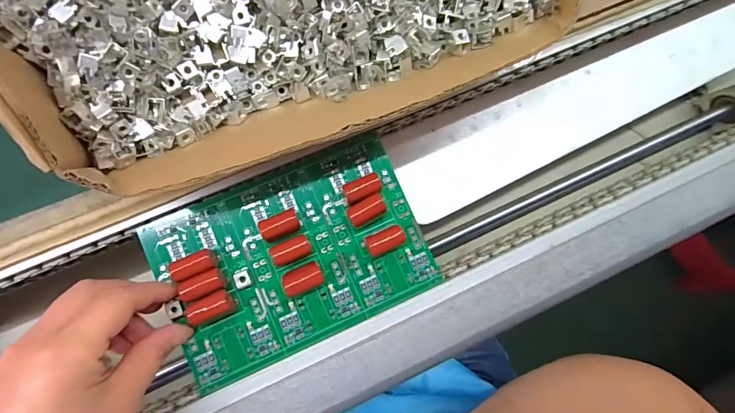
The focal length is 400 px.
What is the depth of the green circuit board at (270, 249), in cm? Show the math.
Endpoints: (170, 313), (408, 205)
Real size ≈ 18.1 cm
Apparent size = √((408 − 170)² + (313 − 205)²) = 261 px
Depth = focal length × real size / apparent size = 400 × 18.1 / 261 = 27.7 cm
